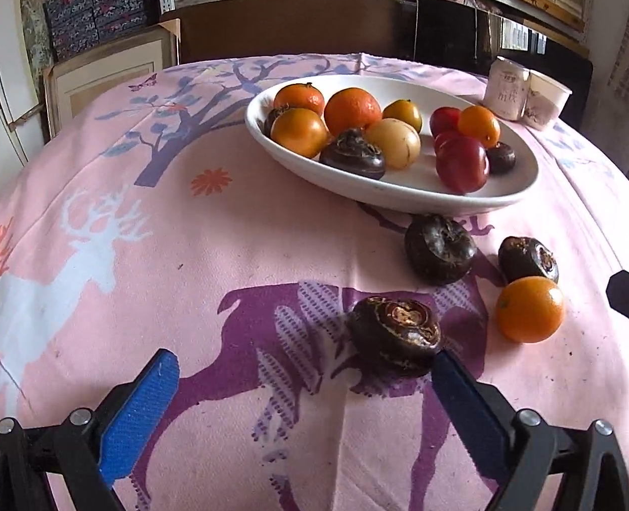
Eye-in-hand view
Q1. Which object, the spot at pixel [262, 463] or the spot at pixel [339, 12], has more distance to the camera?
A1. the spot at pixel [339, 12]

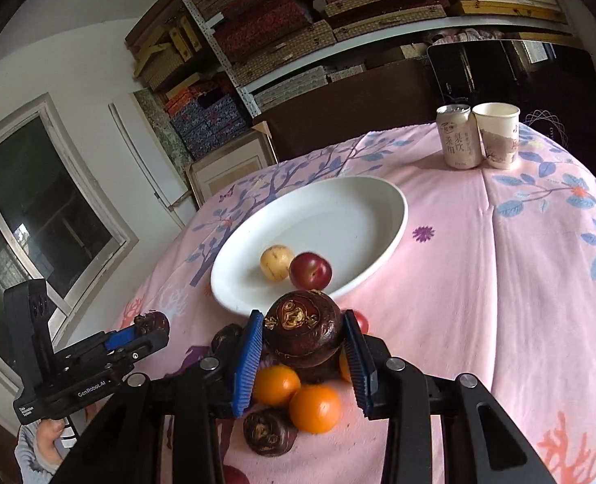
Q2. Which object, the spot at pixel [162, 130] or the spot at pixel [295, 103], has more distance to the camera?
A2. the spot at pixel [162, 130]

